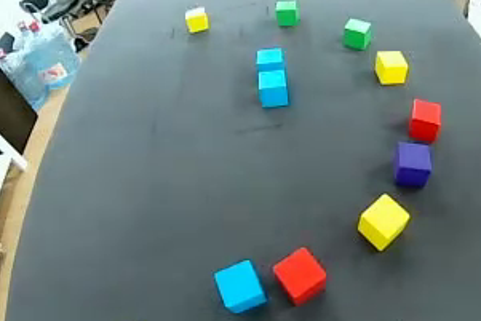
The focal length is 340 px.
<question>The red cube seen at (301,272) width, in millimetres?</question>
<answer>32 millimetres</answer>
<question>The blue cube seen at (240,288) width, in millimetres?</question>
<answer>31 millimetres</answer>
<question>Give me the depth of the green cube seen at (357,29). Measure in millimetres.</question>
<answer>387 millimetres</answer>
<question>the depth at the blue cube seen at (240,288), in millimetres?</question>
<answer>253 millimetres</answer>
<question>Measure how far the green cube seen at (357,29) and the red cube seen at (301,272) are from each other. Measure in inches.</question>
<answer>13.0 inches</answer>
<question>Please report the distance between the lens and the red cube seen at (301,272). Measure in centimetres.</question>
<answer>25.2 centimetres</answer>
